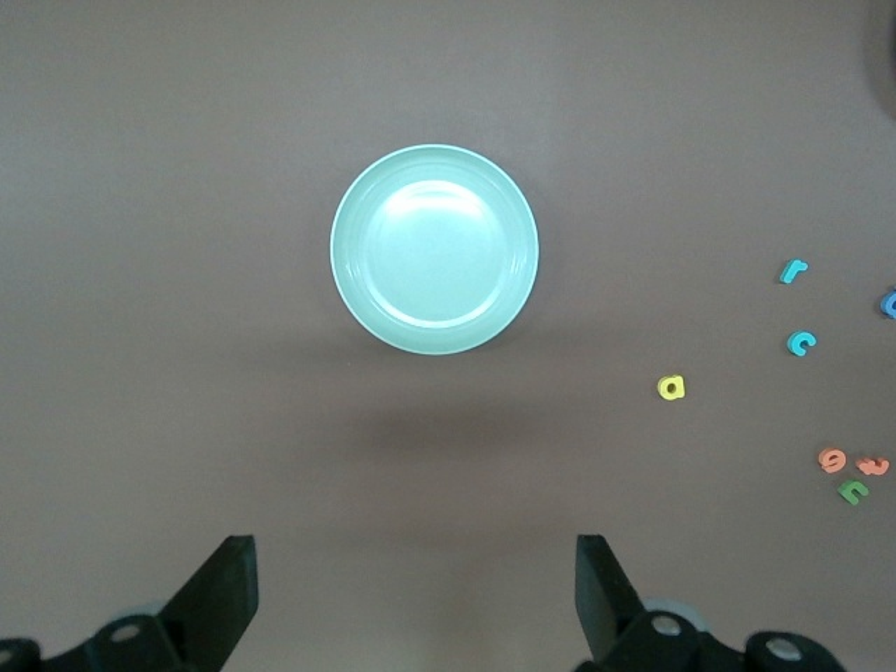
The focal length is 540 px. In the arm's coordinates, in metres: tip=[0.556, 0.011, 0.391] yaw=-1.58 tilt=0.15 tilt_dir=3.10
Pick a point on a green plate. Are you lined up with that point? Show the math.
Green plate: at (434, 241)
Going straight down, the gripper lands at: (443, 313)
Error right in the picture ≈ -0.007 m
Error up in the picture ≈ 0.072 m
Picture right, in the arm's axes = (cos(yaw), sin(yaw)) = (cos(-1.58), sin(-1.58)) = (-0.009, -1.000)
Picture up, in the arm's axes = (-sin(yaw), cos(yaw)) = (1.000, -0.009)
Move = error right · picture right + error up · picture up = -0.007 · (-0.009, -1.000) + 0.072 · (1.000, -0.009) = (0.072, 0.006) m
Target = tip + move = (0.556, 0.011) + (0.072, 0.006) = (0.628, 0.017) m
Distance to move = √(0.072² + 0.006²) = 0.072 m
Lined up (within 0.02 m)? 0.072 ≥ 0.02, so no
